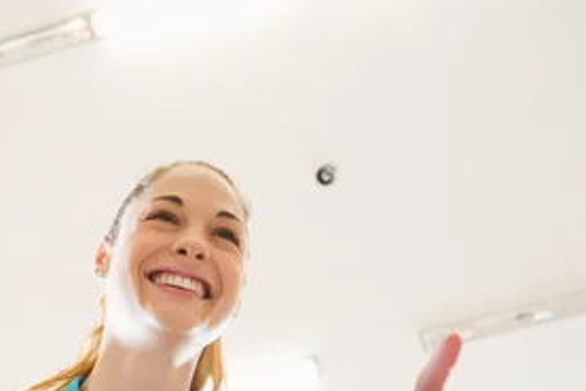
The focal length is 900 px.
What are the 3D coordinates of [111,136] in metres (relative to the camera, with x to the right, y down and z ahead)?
(-0.42, -0.14, 2.02)

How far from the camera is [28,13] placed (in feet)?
6.04

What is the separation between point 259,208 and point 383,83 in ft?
1.36

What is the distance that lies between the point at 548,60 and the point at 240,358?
106 centimetres

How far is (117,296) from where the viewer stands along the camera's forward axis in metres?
1.06

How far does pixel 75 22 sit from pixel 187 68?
0.87ft

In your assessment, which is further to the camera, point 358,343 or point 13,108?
point 358,343

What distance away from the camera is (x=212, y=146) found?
2.09 meters

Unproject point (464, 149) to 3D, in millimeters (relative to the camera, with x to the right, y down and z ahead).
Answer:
(402, -108, 2207)

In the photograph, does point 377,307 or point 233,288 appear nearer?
point 233,288

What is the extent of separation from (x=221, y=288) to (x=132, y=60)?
100cm

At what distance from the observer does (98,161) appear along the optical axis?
204cm

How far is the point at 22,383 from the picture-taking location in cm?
230

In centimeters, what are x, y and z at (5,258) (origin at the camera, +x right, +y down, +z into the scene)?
(-70, 15, 211)

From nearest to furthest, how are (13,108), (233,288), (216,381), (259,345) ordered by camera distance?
(233,288), (216,381), (13,108), (259,345)

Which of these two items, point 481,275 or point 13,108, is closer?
point 13,108

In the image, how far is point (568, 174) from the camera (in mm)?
2297

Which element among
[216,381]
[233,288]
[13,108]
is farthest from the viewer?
[13,108]

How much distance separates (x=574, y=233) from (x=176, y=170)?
56.9 inches

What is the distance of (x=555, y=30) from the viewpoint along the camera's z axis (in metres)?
2.12

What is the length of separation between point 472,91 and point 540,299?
0.64 m

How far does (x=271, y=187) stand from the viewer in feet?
7.12

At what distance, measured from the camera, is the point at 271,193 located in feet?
7.14
